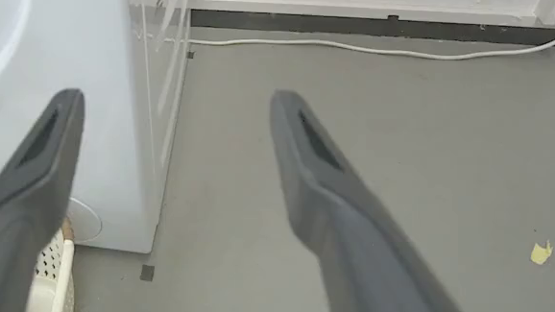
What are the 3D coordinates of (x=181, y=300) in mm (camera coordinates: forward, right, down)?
(594, -117, 174)

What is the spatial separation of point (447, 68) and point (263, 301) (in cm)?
58.0

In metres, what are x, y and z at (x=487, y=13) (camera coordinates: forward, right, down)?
(0.949, 0.386, -0.268)

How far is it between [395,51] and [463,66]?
122 mm

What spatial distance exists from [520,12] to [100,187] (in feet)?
2.80

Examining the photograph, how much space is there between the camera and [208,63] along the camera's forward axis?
88.5 centimetres

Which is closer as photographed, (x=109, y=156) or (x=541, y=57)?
(x=109, y=156)

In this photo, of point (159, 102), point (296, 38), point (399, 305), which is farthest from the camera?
point (296, 38)

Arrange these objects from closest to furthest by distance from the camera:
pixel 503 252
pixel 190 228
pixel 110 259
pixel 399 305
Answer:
pixel 399 305 < pixel 110 259 < pixel 190 228 < pixel 503 252

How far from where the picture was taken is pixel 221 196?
699mm

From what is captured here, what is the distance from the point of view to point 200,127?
77.8 cm

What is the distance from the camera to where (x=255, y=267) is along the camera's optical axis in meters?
0.64

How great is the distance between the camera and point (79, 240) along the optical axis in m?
0.57

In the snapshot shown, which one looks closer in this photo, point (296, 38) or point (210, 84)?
point (210, 84)

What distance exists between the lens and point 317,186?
0.296ft

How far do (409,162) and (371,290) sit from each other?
0.74 meters

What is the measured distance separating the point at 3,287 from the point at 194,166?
0.67 m

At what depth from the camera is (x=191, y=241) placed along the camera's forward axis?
2.118 feet

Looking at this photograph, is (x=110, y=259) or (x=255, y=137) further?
(x=255, y=137)

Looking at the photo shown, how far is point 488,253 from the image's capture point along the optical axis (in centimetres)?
70.9

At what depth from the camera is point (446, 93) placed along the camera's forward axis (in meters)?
0.90

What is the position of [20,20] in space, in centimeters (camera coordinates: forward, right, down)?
(32.7, -19.9, -10.4)

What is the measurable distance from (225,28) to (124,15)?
63.9cm
